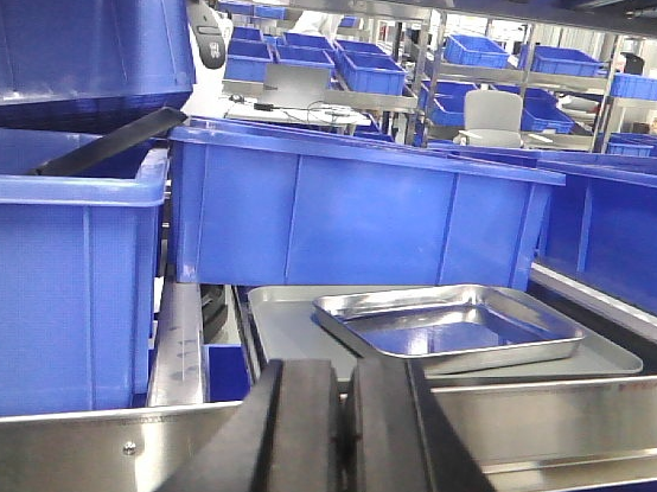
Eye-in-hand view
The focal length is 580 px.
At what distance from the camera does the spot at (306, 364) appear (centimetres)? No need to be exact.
11 centimetres
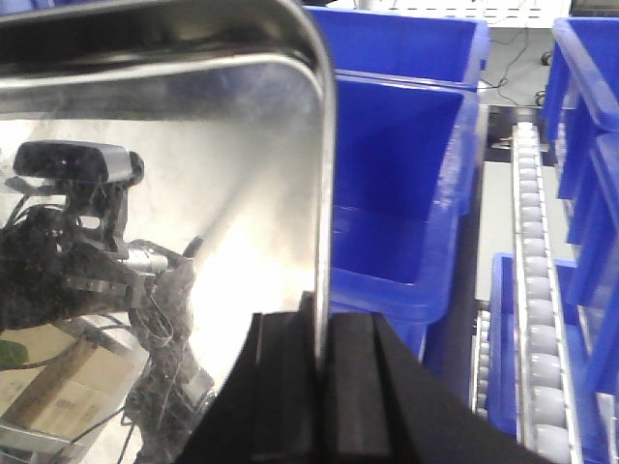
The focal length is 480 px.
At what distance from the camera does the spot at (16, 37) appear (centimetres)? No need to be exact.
19 centimetres
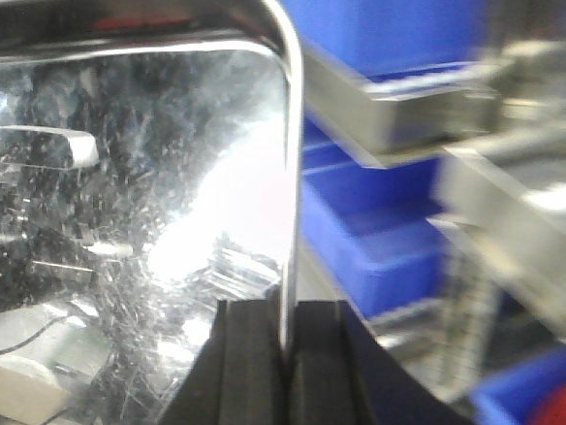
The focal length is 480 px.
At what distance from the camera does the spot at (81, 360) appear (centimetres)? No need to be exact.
16 centimetres
